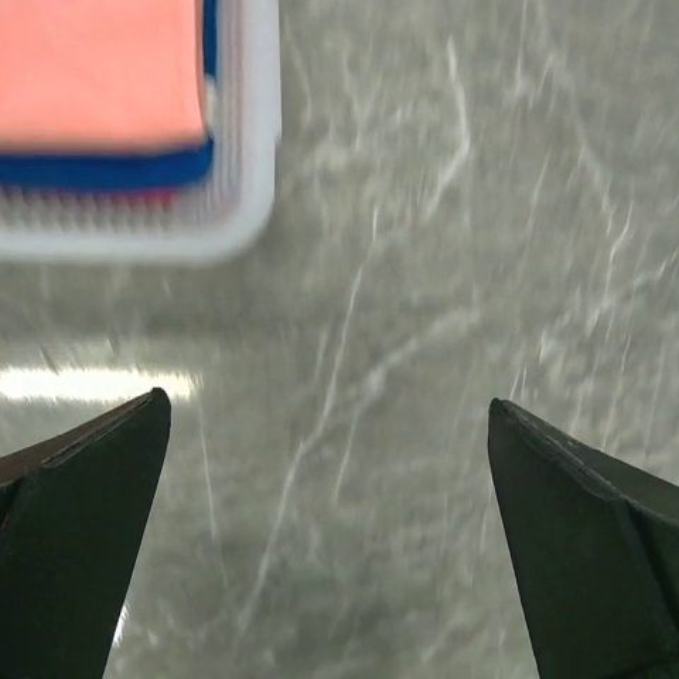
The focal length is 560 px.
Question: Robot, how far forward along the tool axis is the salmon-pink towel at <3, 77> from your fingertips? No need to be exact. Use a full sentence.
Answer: The fingertips would draw even with the salmon-pink towel at <3, 77> after a forward move of 18 cm.

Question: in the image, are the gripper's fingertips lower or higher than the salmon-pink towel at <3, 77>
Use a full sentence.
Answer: The gripper's fingertips are lower in the image.

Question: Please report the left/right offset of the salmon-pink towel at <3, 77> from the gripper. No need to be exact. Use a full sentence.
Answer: With respect to the gripper tips, the lateral displacement of the salmon-pink towel at <3, 77> is 16 cm to the left.

